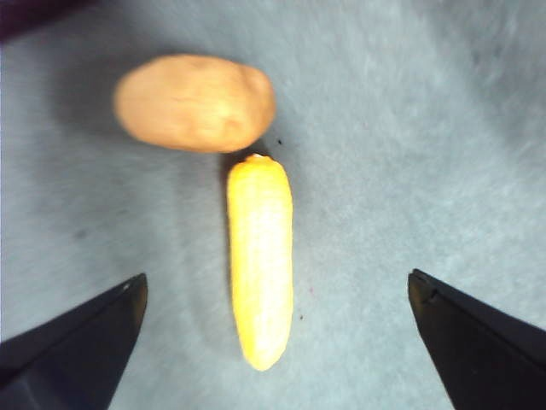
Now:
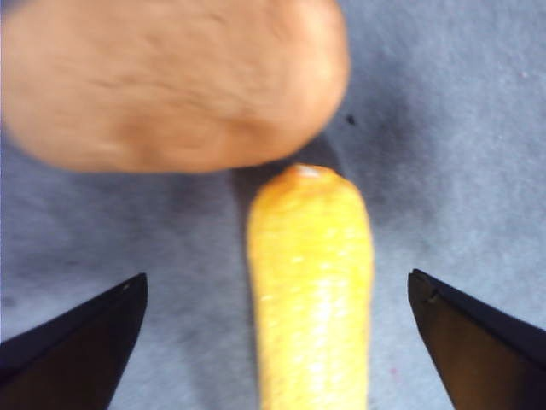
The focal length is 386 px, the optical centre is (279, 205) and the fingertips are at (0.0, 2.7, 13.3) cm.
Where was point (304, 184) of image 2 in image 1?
[256, 160]
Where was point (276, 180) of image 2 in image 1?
[241, 161]
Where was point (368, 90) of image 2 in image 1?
[288, 127]
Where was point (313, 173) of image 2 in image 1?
[260, 156]
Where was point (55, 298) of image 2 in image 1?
[109, 234]
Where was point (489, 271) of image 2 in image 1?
[360, 228]
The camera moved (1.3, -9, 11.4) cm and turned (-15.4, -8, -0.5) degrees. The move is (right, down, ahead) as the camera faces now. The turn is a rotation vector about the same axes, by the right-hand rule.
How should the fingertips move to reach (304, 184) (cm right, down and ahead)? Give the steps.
In image 1: (256, 160)
Lens distortion: small
Without the rotation = (256, 160) rotated by (15.4, 8, 0.5) degrees = (312, 48)
Disparity in y = 48 - 184 = -136 px
Pixels from centre = 48 - 205 = -157 px
Depth = (focal length · move down - pixels from centre · move ahead) / disparity = (386 · (-9) - (-157) · 11.4) / (-136) = (-3474 - (-1789.8)) / (-136) = -1684.2 / (-136) = 12.4 cm
Right of the camera = (x - centre x) · depth / focal length = (304 - 279) · 12.4 / 386 = 0.8 cm
Down from the camera = (y - centre y) · depth / focal length = (184 - 205) · 12.4 / 386 = -0.7 cm
Offset = (right, down, depth) - fingertips = (0.8, -0.7, 12.4) - (0.0, 2.7, 13.3) = (0.8, -3.4, -0.9) cm
Is that point where the fingertips would close? no
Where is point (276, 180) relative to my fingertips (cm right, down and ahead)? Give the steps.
In image 1: (241, 161)
Lens distortion: small
Without the rotation = (241, 161) rotated by (15.4, 8, 0.5) degrees = (295, 50)
Disparity in y = 50 - 180 = -130 px
Pixels from centre = 50 - 205 = -155 px
Depth = (focal length · move down - pixels from centre · move ahead) / disparity = (386 · (-9) - (-155) · 11.4) / (-130) = (-3474 - (-1767)) / (-130) = -1707 / (-130) = 13.1 cm
Right of the camera = (x - centre x) · depth / focal length = (276 - 279) · 13.1 / 386 = -0.1 cm
Down from the camera = (y - centre y) · depth / focal length = (180 - 205) · 13.1 / 386 = -0.8 cm
Offset = (right, down, depth) - fingertips = (-0.1, -0.8, 13.1) - (0.0, 2.7, 13.3) = (-0.1, -3.5, -0.2) cm
Is that point where the fingertips would close? no
